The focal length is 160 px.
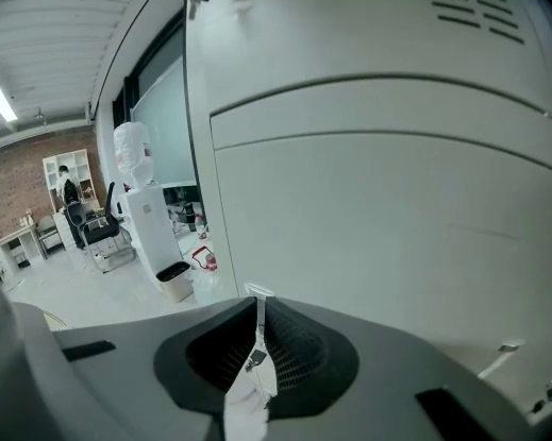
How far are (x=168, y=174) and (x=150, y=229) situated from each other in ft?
2.929

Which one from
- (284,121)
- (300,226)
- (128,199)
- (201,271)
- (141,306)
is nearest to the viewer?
(284,121)

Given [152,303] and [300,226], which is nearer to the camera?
[300,226]

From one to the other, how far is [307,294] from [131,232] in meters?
1.430

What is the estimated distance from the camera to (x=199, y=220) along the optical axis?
4.076 ft

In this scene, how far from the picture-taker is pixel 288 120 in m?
0.098

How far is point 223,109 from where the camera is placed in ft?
0.380

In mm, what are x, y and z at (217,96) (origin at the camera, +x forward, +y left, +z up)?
(113, 49, 109)

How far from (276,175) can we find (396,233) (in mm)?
91

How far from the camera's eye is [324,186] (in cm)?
10.3

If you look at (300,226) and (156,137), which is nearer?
(300,226)

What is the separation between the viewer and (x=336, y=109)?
83mm

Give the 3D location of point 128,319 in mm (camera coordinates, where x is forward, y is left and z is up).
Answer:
(803, 1107, -762)

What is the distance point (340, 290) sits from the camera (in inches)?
4.89

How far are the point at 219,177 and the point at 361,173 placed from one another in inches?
4.69

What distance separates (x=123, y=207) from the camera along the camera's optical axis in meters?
0.905

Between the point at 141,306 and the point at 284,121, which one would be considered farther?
the point at 141,306

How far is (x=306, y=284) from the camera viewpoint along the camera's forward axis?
0.457 ft

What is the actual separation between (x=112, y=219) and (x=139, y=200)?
1287 mm

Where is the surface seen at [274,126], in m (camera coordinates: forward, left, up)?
(0.104, 0.000, 0.066)

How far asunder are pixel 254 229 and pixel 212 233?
6.6cm

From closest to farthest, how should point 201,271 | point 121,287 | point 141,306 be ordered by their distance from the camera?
point 201,271 → point 141,306 → point 121,287

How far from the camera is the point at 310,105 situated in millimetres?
88
